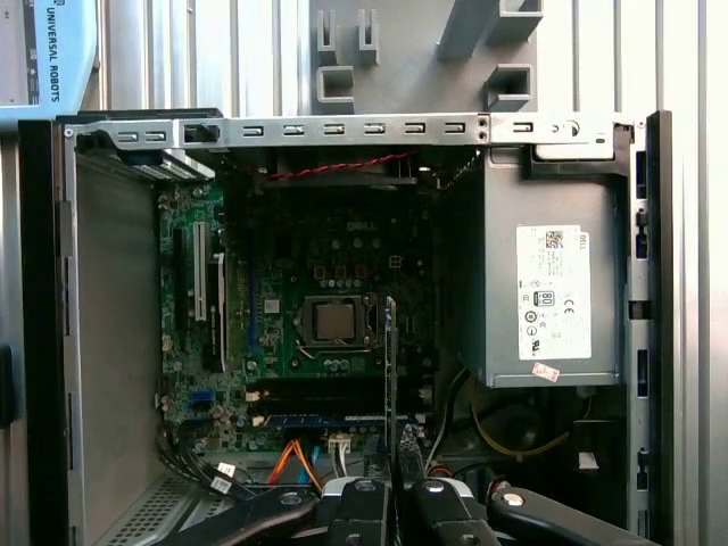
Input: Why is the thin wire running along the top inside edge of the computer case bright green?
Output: That wire is actually red, not green.
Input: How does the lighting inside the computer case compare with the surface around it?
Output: The inside of the case is dark and shadowed, while the surface around it is brightly lit.
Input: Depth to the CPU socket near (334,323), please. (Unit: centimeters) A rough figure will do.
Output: About 40 cm.
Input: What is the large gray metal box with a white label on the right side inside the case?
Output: A power supply unit
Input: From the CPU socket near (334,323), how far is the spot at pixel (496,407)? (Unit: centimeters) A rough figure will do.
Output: About 17 cm.
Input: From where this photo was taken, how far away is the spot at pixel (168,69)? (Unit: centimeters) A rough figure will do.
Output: About 41 cm.
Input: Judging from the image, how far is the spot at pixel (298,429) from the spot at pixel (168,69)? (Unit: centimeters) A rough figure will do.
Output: About 35 cm.
